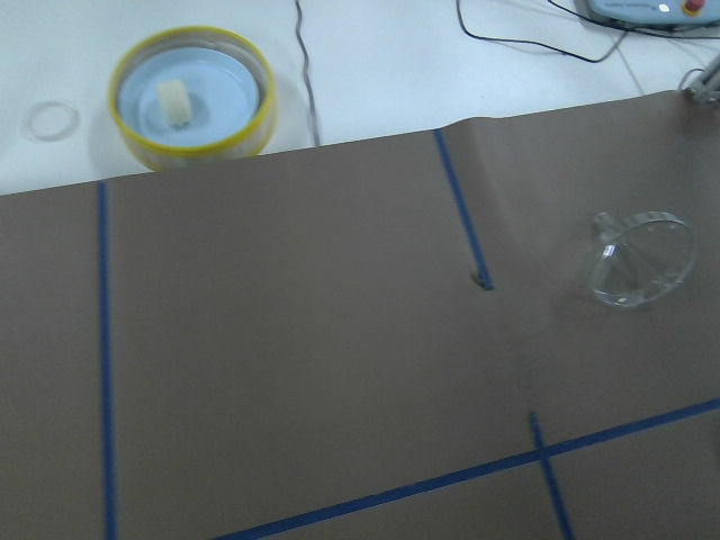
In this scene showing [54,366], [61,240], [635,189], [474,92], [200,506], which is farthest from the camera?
[474,92]

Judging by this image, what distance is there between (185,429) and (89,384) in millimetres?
105

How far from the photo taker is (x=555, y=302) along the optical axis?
0.58 metres

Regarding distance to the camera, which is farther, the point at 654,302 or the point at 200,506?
the point at 654,302

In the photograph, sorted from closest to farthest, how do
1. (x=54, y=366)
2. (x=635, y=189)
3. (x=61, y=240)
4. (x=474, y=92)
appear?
(x=54, y=366), (x=61, y=240), (x=635, y=189), (x=474, y=92)

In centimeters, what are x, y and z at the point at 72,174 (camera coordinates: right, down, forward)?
(-37.2, -12.6, 67.5)

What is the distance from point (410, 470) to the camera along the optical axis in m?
0.50

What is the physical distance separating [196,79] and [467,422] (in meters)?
0.55

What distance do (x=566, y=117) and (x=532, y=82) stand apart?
0.642 ft

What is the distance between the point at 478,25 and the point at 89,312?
76.0cm

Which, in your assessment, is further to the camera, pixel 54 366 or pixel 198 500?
pixel 54 366

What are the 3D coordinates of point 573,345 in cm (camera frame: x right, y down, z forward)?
(23.1, 8.0, 56.6)

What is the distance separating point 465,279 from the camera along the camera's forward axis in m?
0.59

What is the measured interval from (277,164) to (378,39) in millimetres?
379

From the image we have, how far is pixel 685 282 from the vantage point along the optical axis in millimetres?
608

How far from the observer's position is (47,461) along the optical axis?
1.569 ft

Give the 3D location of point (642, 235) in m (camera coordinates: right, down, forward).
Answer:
(0.341, -0.044, 0.629)

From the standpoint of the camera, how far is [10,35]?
75.4 centimetres

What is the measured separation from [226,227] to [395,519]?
0.35 meters

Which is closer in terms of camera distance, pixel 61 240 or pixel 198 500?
pixel 198 500

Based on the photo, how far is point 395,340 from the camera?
0.55 meters

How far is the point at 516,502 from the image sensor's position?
0.50 meters

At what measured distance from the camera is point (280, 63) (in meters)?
0.82
